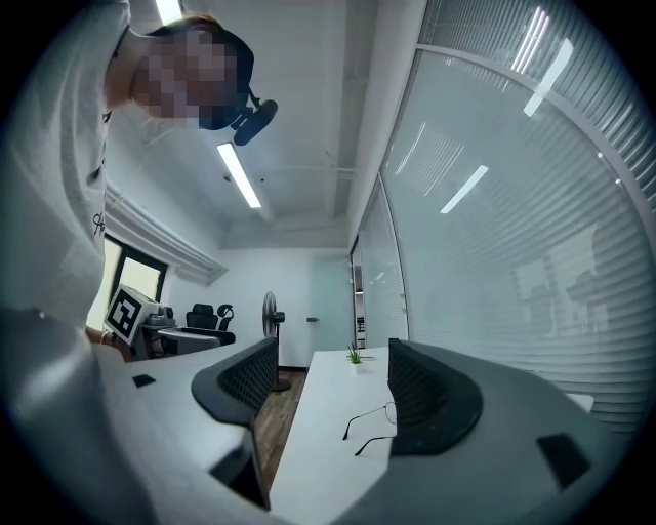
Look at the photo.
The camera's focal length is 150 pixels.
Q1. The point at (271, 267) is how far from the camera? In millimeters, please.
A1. 3175

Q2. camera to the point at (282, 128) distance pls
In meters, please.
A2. 1.786

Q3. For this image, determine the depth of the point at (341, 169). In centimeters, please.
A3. 208.0

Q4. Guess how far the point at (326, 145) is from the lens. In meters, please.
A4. 2.068

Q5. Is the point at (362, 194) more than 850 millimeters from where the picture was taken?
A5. yes

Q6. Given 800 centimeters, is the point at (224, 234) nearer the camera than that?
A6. yes

